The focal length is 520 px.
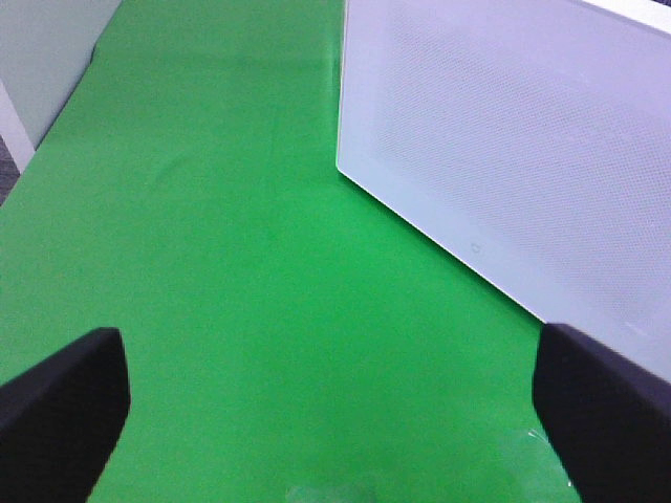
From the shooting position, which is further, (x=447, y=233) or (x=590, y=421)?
(x=447, y=233)

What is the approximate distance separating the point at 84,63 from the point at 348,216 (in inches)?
17.35

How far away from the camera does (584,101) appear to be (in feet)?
0.885

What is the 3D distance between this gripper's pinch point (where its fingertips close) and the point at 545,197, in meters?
0.240

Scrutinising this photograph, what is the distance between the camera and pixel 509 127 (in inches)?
12.48

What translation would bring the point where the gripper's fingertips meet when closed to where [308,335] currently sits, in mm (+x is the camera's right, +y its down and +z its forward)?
(-19, 51, 279)

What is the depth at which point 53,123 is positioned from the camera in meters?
0.600

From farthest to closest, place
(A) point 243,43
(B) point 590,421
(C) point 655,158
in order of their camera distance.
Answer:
(A) point 243,43 → (C) point 655,158 → (B) point 590,421

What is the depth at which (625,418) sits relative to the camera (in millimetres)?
89

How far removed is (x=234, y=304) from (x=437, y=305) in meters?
0.165

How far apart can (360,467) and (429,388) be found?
2.95 inches

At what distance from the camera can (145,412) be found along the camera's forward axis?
35.8 cm

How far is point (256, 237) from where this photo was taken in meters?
0.469

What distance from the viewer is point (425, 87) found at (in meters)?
0.372

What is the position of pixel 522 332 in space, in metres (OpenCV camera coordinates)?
(0.147, 0.081, 0.404)

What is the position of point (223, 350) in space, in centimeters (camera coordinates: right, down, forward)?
(-8.3, 9.2, 39.0)

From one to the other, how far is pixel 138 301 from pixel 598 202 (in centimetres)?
33.9

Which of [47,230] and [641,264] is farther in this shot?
[47,230]

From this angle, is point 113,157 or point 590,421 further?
point 113,157

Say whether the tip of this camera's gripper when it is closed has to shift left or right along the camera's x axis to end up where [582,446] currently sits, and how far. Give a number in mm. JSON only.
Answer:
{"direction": "right", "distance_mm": 49}

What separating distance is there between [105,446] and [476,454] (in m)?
0.291

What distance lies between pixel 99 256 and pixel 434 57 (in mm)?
322

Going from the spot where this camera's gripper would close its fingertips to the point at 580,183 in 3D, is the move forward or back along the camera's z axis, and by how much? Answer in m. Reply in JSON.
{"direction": "forward", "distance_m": 0.171}

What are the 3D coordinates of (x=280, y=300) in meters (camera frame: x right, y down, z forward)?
(-0.043, 0.059, 0.422)

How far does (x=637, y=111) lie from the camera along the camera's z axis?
0.817 ft

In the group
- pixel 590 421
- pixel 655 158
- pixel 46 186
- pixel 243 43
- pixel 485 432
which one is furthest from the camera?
pixel 243 43

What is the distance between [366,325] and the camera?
0.407m
